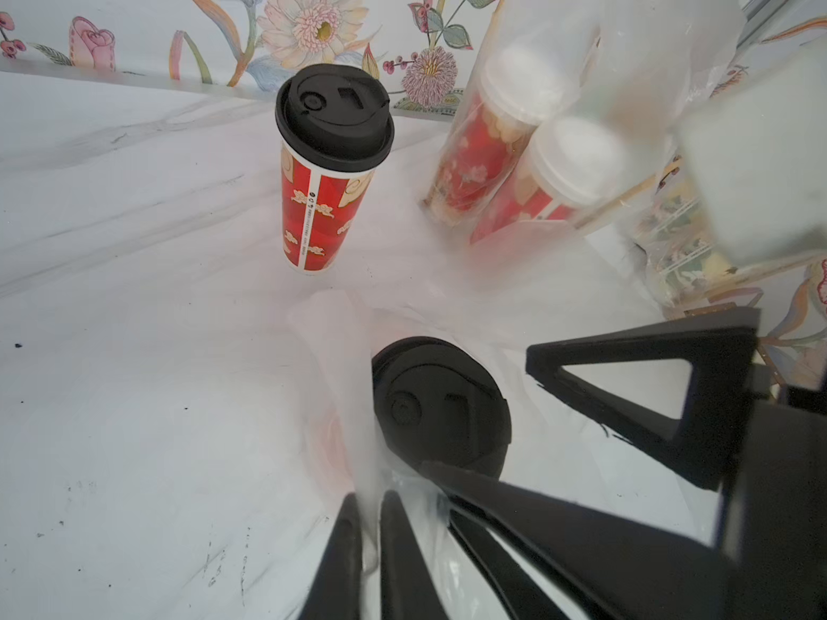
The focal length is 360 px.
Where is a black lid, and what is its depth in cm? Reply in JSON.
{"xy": [333, 118], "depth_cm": 24.2}
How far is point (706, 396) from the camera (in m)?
0.12
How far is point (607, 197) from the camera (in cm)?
30.3
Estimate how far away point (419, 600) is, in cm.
6.2
